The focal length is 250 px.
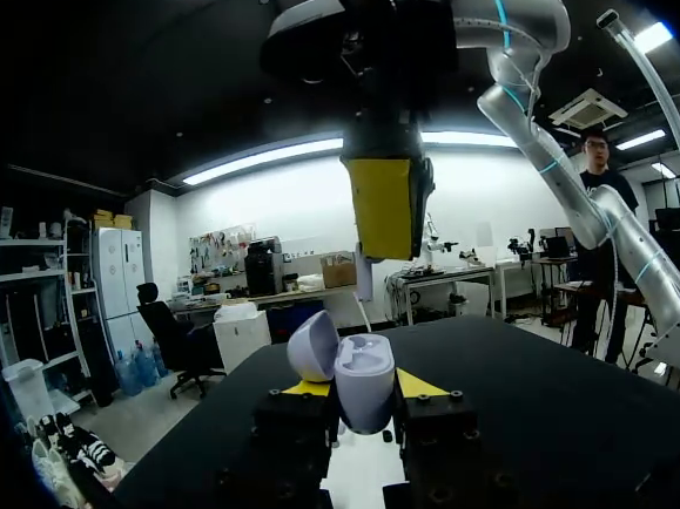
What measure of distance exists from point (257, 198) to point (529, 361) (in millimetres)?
3478

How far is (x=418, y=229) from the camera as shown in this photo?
0.290ft

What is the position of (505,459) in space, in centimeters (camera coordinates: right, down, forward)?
(15.3, 19.5, 13.4)

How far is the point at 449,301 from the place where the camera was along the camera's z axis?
2900 millimetres

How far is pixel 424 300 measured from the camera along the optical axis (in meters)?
2.966

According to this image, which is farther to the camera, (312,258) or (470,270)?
(312,258)

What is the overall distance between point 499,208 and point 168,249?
16.109 ft

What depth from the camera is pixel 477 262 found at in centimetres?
226.7

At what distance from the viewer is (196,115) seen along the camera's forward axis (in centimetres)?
259.7

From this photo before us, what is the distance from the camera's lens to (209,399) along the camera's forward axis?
0.361m

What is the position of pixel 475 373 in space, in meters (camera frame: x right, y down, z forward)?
(0.219, 0.194, 0.329)

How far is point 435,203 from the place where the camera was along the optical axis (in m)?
3.046

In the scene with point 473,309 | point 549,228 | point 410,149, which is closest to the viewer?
point 410,149

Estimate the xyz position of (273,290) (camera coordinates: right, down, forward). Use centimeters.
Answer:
(-75.7, 38.9, 270.1)

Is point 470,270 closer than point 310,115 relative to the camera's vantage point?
Yes

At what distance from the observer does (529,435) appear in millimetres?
150

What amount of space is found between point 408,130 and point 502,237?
3.602m

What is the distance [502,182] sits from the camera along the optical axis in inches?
117.32

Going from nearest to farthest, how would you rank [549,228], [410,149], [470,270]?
[410,149], [470,270], [549,228]

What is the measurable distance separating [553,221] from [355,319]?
137.15 inches

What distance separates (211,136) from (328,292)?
278.4 centimetres

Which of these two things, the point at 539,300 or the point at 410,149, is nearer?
the point at 410,149

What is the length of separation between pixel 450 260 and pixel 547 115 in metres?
2.937
